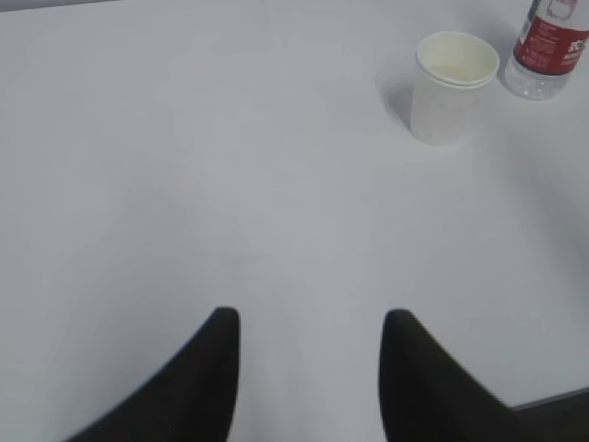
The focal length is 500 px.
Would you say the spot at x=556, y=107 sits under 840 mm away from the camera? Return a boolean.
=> True
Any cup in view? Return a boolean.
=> True
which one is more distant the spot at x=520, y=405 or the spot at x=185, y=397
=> Seen from the camera, of the spot at x=520, y=405 and the spot at x=185, y=397 the further one is the spot at x=520, y=405.
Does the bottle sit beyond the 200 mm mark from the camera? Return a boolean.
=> True
